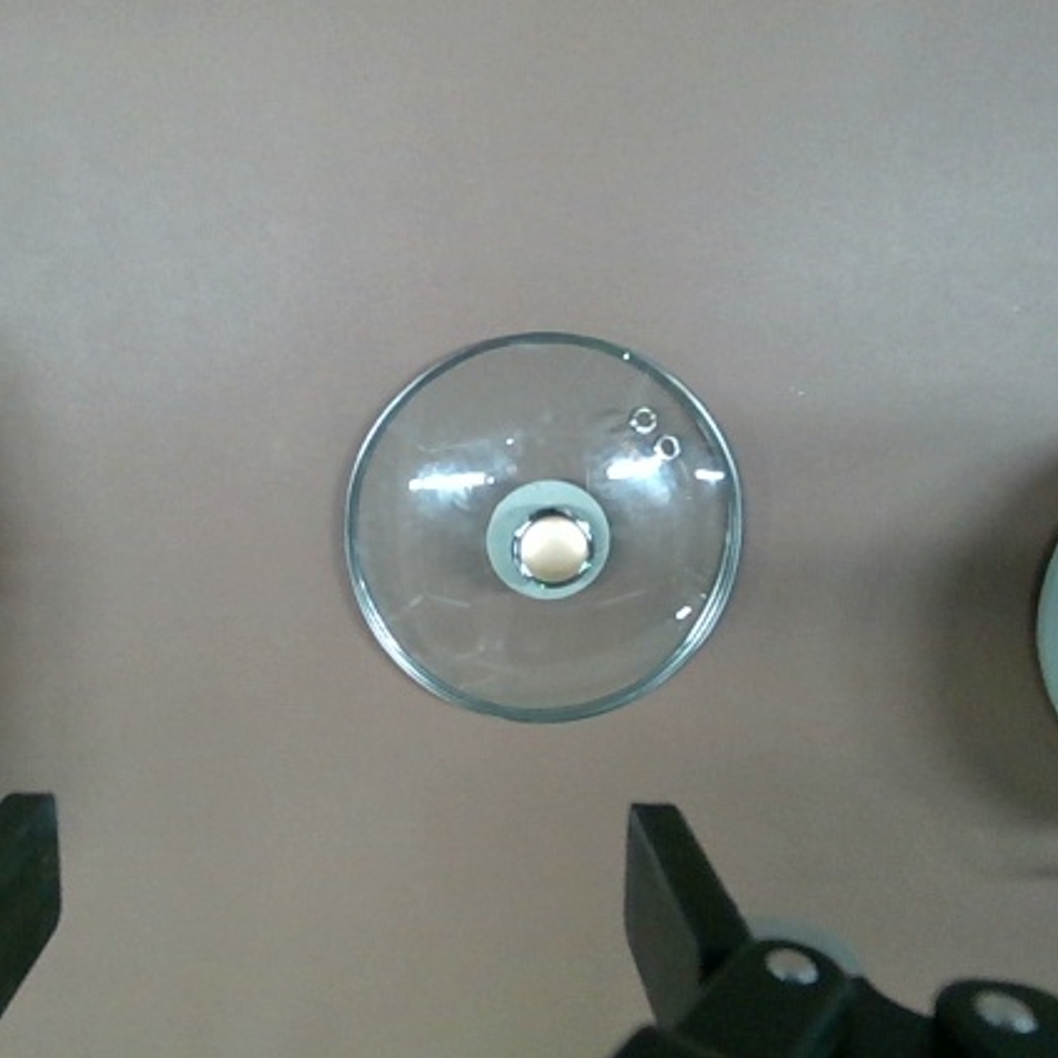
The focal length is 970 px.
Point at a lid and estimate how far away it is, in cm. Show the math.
Location: (542, 497)
Edges: (348, 526), (739, 526)
Size in pixels = 739 - 348 = 391 px
Physical size ≈ 23.9 cm
Distance from the camera = focal length * physical size / size in pixels = 970 * 23.9 / 391 = 59.3 cm
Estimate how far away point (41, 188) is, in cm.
57.5
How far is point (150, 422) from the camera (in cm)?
59.3
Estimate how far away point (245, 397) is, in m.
0.590
